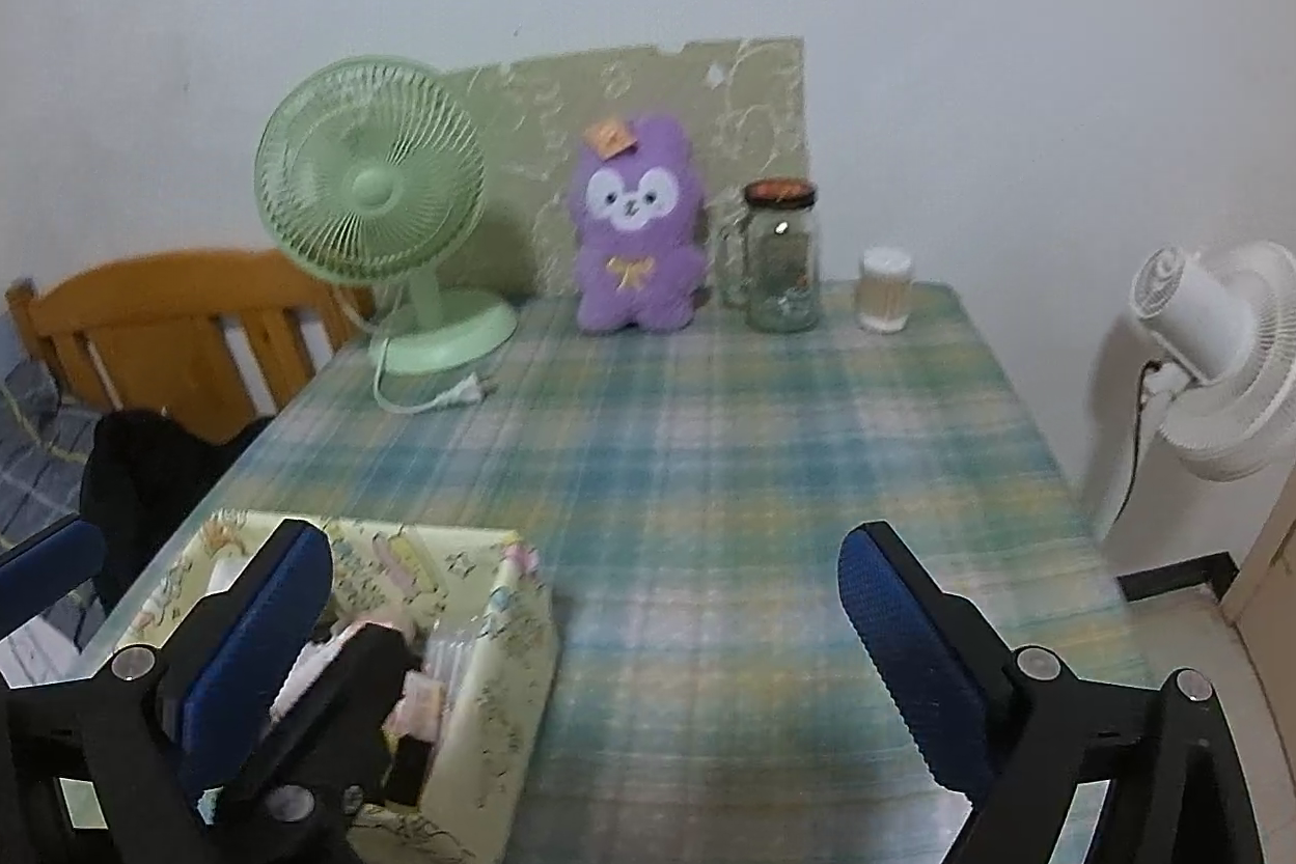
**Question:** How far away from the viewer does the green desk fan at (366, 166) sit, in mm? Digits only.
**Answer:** 503

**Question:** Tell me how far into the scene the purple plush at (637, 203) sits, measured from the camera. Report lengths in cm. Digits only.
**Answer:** 61.4

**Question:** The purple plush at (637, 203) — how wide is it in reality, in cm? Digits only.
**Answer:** 12.0

